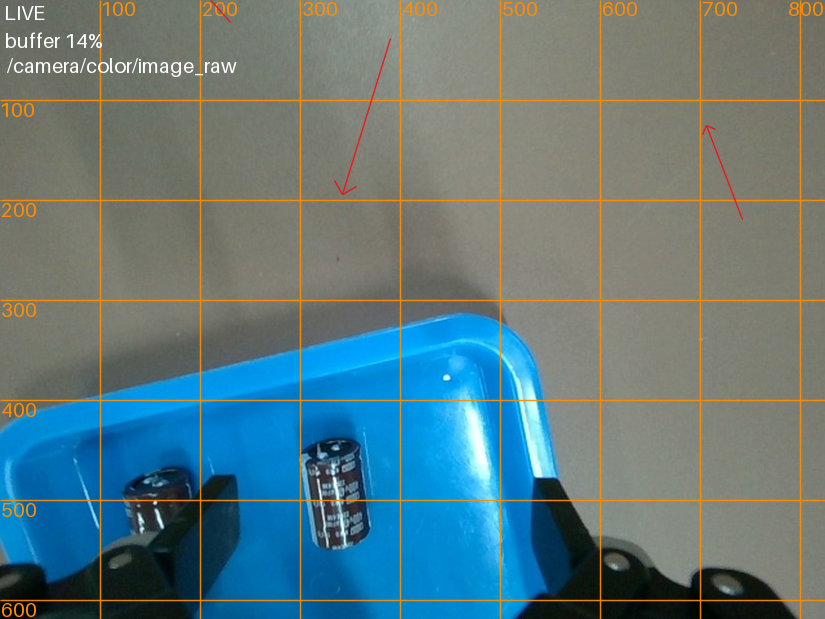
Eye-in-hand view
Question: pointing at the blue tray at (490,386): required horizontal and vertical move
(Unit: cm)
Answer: 4.8 cm to the right, 1.8 cm up

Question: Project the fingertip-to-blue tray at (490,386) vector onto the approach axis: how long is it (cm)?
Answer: around 9.1 cm

